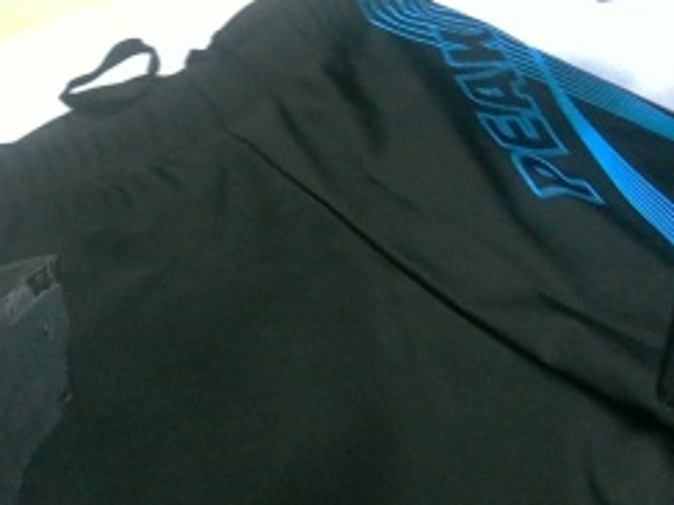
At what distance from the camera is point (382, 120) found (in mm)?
272

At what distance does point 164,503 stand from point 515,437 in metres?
0.106

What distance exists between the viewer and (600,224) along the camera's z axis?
25.6 cm

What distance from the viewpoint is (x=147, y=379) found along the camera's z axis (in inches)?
6.86

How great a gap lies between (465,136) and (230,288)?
0.137 meters

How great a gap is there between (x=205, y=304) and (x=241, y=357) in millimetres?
22

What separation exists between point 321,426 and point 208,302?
0.055 m

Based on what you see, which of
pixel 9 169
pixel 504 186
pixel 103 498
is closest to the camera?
pixel 103 498

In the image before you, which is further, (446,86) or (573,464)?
(446,86)

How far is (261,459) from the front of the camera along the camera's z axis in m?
0.167

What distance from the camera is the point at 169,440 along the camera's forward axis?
0.165m

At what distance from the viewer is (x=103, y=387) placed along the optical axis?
0.555 ft

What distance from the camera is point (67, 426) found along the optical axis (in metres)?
0.162

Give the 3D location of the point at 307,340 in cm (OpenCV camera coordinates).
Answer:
(-1.0, 2.9, 19.4)

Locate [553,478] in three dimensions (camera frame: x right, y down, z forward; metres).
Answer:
(0.065, 0.068, 0.182)

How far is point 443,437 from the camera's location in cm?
18.3

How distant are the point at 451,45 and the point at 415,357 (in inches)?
7.99

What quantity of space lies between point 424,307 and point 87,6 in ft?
0.898

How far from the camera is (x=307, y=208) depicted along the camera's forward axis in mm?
230

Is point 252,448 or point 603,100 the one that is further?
point 603,100

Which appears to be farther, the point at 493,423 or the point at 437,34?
the point at 437,34

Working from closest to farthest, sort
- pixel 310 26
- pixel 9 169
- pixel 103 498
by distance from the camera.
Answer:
1. pixel 103 498
2. pixel 9 169
3. pixel 310 26

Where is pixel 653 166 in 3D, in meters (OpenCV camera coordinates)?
(0.153, -0.041, 0.298)
